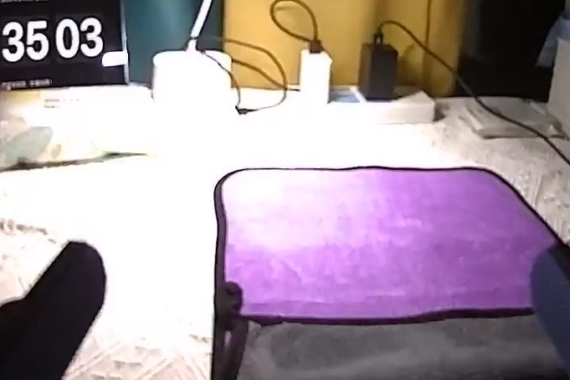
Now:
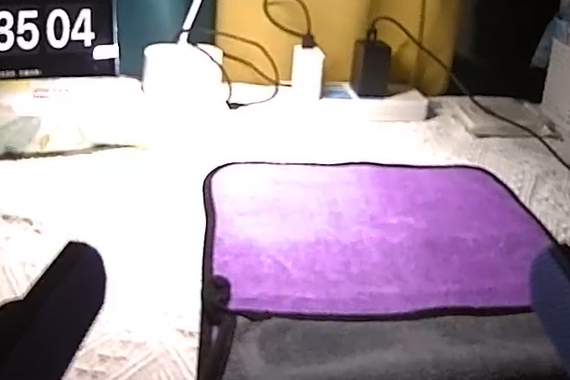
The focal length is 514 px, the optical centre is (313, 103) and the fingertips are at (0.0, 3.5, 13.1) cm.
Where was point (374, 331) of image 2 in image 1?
[382, 334]
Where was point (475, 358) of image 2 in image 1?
[479, 360]
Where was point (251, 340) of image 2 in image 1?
[262, 345]
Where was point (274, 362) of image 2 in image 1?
[285, 366]
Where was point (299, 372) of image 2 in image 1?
[309, 375]
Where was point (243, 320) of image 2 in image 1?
[255, 325]
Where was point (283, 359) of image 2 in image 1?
[293, 363]
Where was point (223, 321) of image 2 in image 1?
[236, 327]
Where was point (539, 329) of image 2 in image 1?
[541, 330]
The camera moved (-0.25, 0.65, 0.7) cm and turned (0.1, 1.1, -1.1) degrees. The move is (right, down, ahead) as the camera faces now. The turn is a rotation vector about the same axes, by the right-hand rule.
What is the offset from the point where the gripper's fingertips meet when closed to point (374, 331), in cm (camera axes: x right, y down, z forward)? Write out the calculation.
In image 1: (382, 334)
Lens distortion: too large to triangulate
Depth by eye ~ 30.0 cm
Right of the camera ~ 3.9 cm
Down from the camera ~ 14.3 cm
From the fingertips = (right, down, depth) - fingertips = (3.9, 14.3, 30.0) - (0.0, 3.5, 13.1) = (3.9, 10.8, 16.9) cm
Between the fingers? no
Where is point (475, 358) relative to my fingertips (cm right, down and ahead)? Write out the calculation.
In image 1: (479, 360)
Lens distortion: too large to triangulate
Depth by eye ~ 26.5 cm
Right of the camera ~ 9.5 cm
Down from the camera ~ 15.0 cm
From the fingertips = (right, down, depth) - fingertips = (9.5, 15.0, 26.5) - (0.0, 3.5, 13.1) = (9.5, 11.5, 13.4) cm
Between the fingers? no
